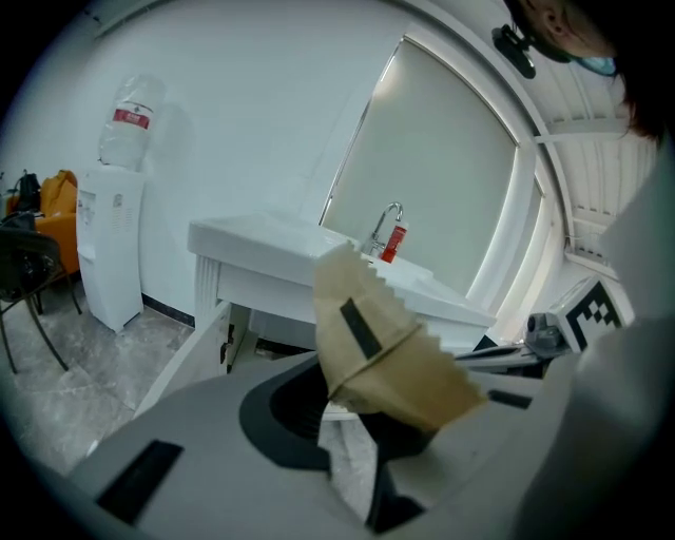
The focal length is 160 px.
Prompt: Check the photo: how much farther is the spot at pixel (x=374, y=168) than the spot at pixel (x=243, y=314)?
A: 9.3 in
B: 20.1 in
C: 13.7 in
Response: A

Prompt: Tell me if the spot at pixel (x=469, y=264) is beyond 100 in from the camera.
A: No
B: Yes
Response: A

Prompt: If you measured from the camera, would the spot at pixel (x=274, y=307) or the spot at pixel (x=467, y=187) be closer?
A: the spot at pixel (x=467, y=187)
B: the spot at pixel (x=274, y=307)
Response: B

